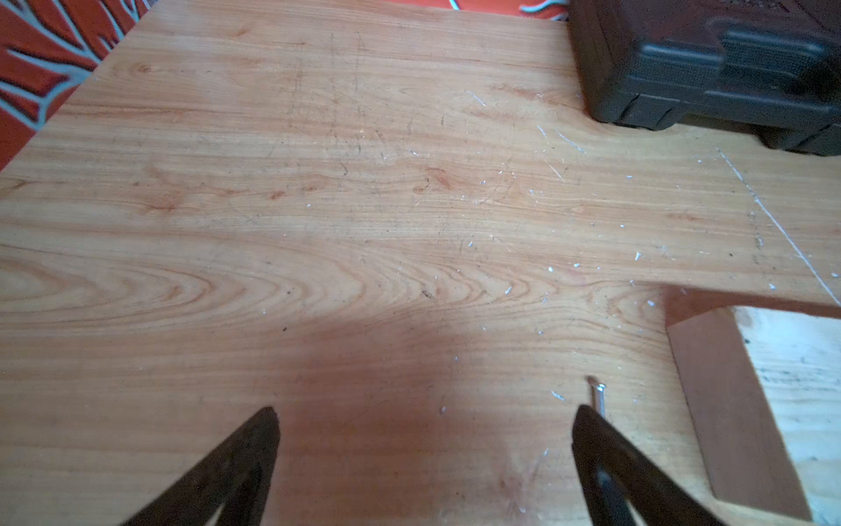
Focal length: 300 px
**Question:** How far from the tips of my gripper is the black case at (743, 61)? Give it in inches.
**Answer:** About 13.6 in.

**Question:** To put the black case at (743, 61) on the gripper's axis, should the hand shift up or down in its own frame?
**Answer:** Up.

